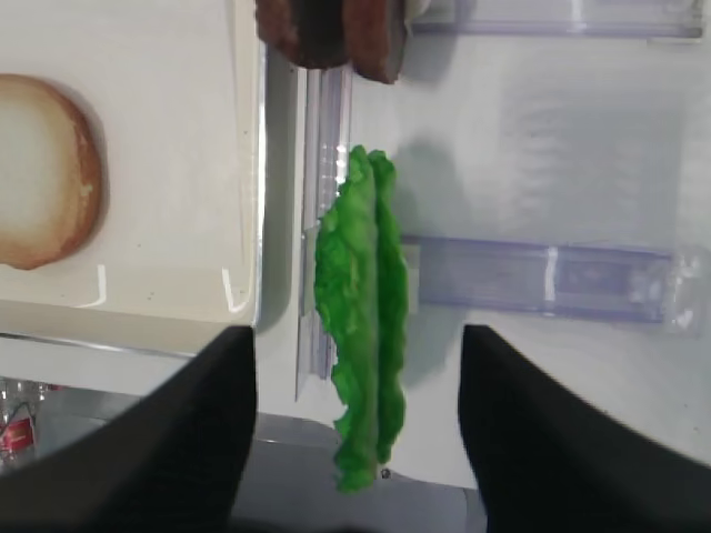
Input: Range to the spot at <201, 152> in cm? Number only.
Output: 27.3
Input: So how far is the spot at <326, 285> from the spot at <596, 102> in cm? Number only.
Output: 15.5
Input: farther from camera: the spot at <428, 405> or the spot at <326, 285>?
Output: spot at <428, 405>
